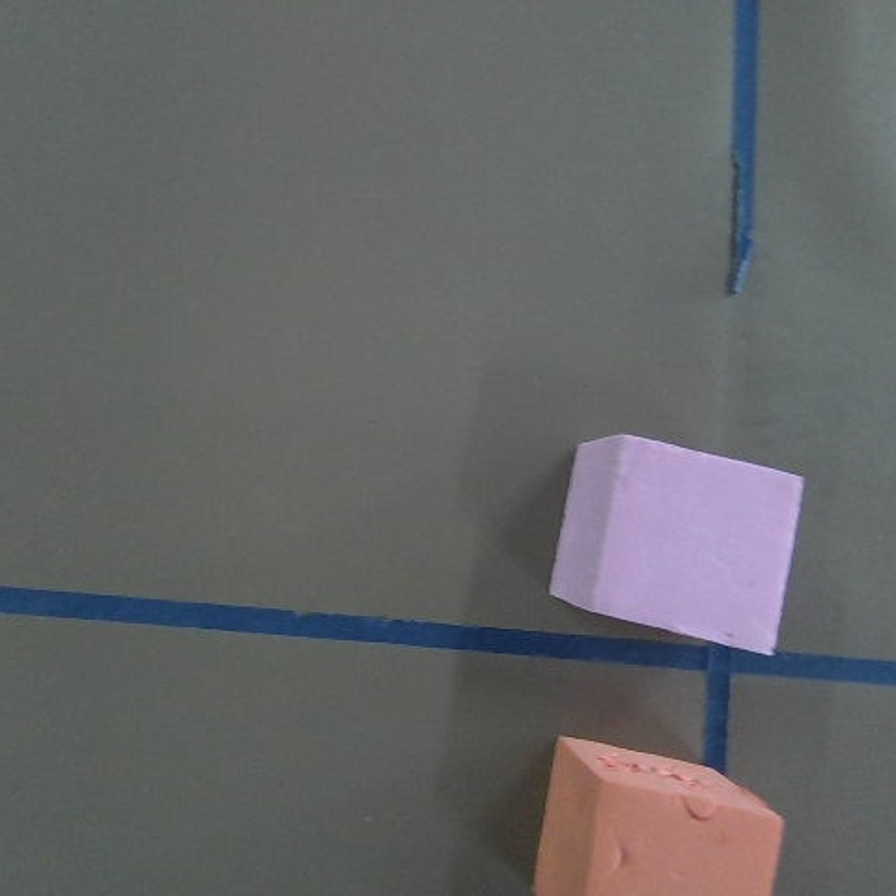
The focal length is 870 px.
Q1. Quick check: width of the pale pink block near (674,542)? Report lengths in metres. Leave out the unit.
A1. 0.073

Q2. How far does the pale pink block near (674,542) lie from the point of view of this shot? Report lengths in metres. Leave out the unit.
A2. 0.278

